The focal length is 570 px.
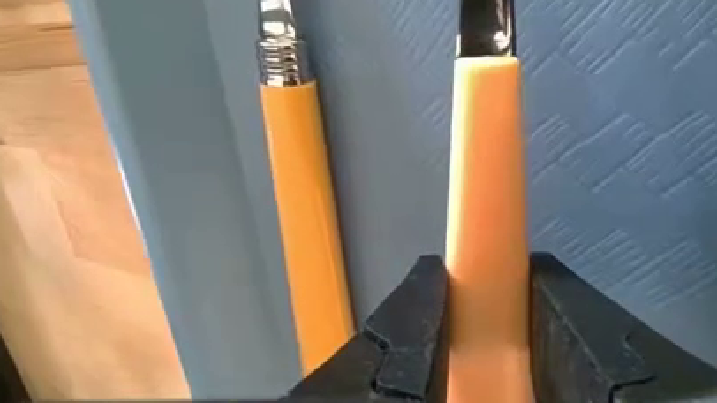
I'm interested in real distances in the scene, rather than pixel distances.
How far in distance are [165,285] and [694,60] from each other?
0.14 meters

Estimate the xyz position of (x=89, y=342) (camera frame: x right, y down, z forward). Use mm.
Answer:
(-118, 62, 272)

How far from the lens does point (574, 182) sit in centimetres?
10.9

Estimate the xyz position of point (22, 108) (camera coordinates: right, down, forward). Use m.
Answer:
(-0.120, -0.034, 0.220)

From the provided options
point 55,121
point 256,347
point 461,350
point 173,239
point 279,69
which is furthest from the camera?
point 55,121

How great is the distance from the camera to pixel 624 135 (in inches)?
3.92

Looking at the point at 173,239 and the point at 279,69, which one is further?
the point at 173,239

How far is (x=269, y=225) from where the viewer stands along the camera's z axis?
0.17 metres

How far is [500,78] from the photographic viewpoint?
93 millimetres

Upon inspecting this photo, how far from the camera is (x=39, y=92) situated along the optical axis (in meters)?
0.21

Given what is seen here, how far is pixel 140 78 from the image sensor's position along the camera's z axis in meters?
0.14

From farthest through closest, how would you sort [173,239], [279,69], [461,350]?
[173,239] → [279,69] → [461,350]

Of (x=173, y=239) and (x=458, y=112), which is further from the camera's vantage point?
(x=173, y=239)

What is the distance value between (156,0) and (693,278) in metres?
0.13

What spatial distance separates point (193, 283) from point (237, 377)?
0.04 metres

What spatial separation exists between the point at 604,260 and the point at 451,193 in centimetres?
3.9

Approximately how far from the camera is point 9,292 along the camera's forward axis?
0.30 meters

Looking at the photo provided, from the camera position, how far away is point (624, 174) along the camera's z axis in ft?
0.34

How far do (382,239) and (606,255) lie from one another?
0.180ft

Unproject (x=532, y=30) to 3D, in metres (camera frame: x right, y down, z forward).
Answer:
(0.032, -0.031, 0.102)

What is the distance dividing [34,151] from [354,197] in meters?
0.15

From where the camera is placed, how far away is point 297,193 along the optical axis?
0.14 metres
